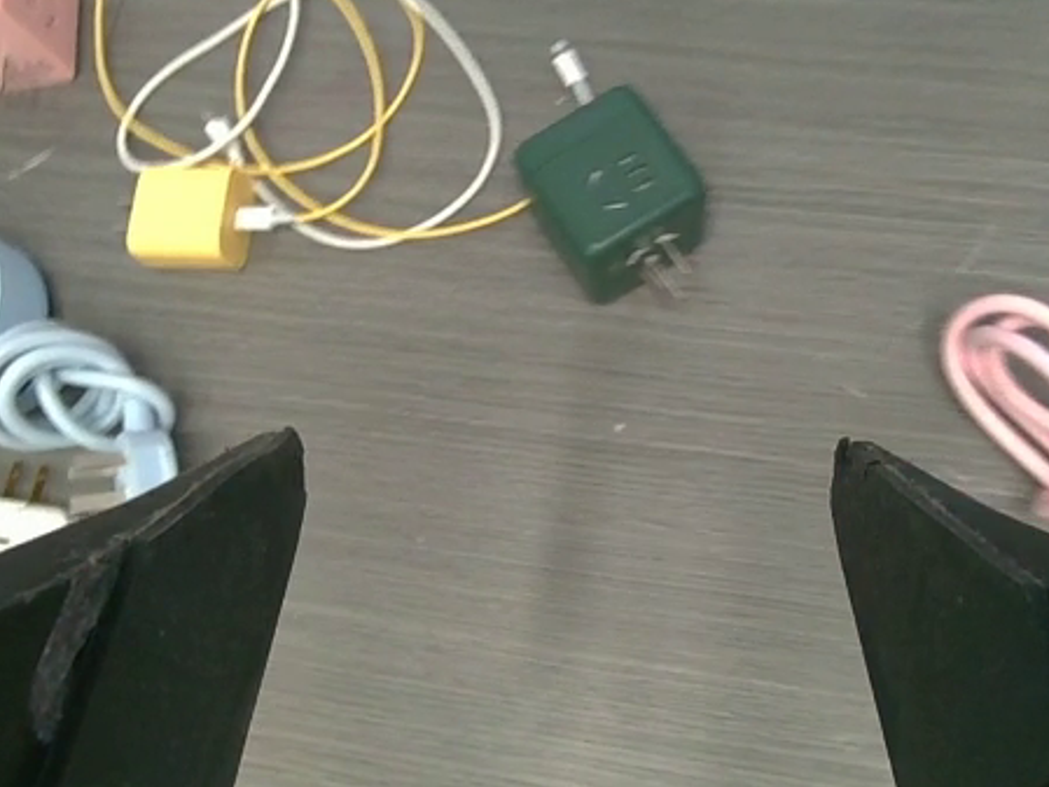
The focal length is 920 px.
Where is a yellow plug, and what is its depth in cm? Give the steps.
Position in the image: (183, 220)
Opposite edges: (132, 214), (237, 217)
Span in the image = √((237 - 132)² + (217 - 214)²) = 105 px
Real span ≈ 4.5 cm
Depth = focal length · real span / span in the image = 920 · 4.5 / 105 = 39.4 cm
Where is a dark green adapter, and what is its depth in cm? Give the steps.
Position in the image: (613, 185)
Opposite edges: (540, 223), (669, 134)
Span in the image = √((669 - 540)² + (223 - 134)²) = 157 px
Real span ≈ 5.8 cm
Depth = focal length · real span / span in the image = 920 · 5.8 / 157 = 34.0 cm
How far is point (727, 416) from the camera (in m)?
0.37
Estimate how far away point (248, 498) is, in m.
0.13
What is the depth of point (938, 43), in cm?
40.5
